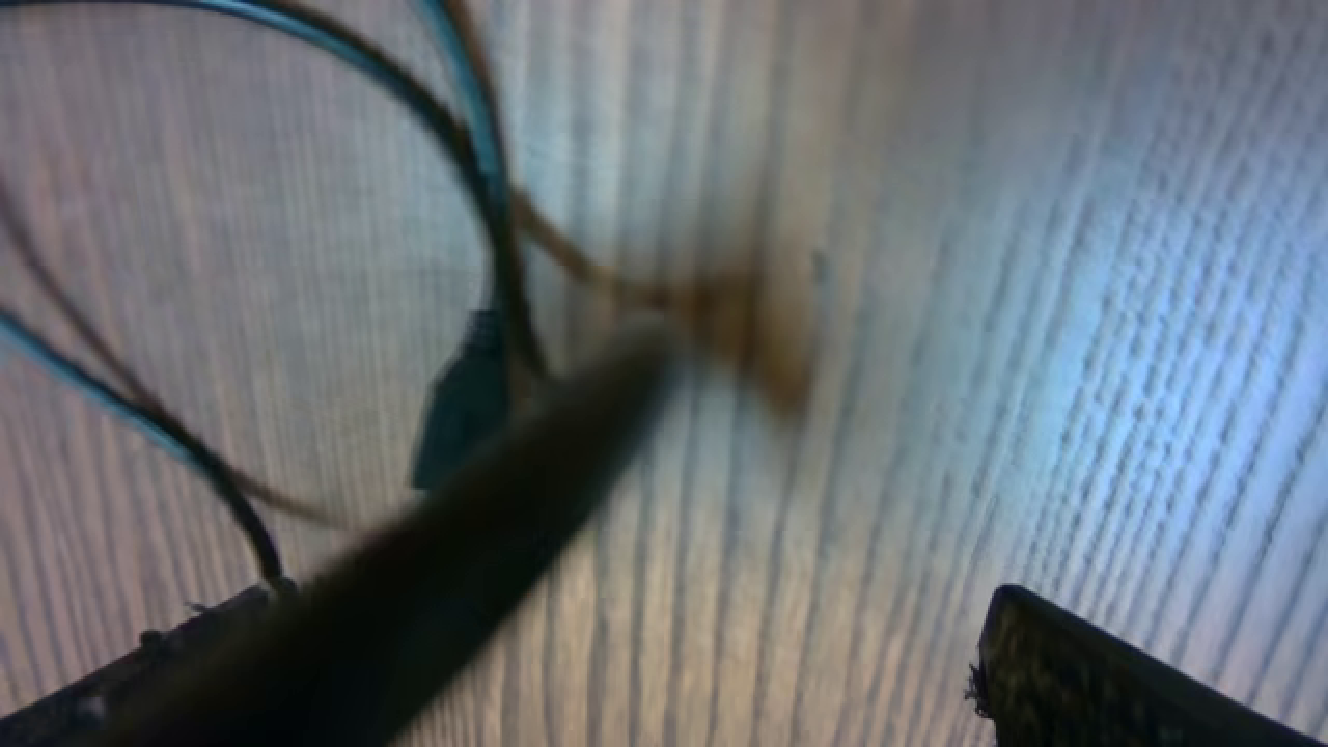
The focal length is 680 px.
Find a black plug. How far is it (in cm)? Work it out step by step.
Location: (467, 411)
Opposite edges: (433, 393), (506, 414)
Apparent size = sqrt((506 - 433)**2 + (414 - 393)**2) = 76 px
Physical size ~ 1.7 cm
Depth = focal length * physical size / apparent size = 680 * 1.7 / 76 = 15.2 cm
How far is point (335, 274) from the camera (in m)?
0.14
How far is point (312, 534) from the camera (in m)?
0.16
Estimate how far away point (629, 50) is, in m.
0.12
